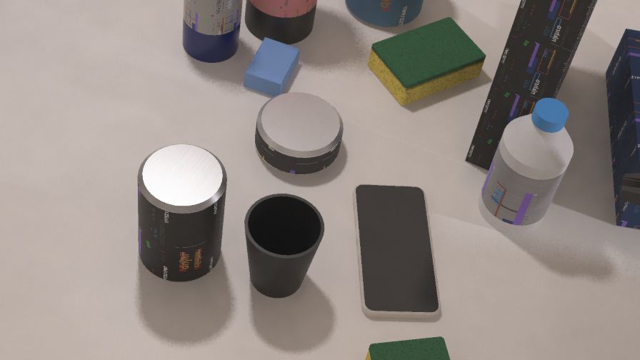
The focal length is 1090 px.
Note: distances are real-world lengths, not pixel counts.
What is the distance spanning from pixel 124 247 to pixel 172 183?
118mm

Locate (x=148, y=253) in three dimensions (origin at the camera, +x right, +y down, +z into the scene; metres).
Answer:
(-0.149, 0.064, 0.943)

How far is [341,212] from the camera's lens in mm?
1037

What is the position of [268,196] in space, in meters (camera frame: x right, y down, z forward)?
(-0.045, 0.015, 0.940)

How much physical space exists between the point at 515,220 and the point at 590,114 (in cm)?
20.1

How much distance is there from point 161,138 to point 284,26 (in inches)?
7.44

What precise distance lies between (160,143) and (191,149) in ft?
0.496

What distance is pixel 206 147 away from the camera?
3.502 feet

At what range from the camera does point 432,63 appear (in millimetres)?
1136

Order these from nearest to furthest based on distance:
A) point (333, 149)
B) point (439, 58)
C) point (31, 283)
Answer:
point (31, 283) < point (333, 149) < point (439, 58)

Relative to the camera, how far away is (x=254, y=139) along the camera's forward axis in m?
1.081

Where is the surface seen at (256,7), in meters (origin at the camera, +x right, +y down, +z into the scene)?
(-0.067, -0.182, 1.144)

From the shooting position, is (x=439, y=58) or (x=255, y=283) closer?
(x=255, y=283)

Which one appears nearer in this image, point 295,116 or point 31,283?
point 31,283

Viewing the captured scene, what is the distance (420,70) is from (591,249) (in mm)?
253

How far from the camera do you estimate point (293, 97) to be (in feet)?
3.530

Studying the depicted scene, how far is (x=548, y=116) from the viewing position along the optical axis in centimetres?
95.2

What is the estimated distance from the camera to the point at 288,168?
41.24 inches

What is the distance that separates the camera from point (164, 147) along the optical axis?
0.918 meters

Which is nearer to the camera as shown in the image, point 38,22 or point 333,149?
point 333,149

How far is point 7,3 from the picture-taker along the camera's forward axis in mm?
1160

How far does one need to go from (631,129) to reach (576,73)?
0.479ft

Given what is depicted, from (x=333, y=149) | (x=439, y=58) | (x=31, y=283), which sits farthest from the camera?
(x=439, y=58)
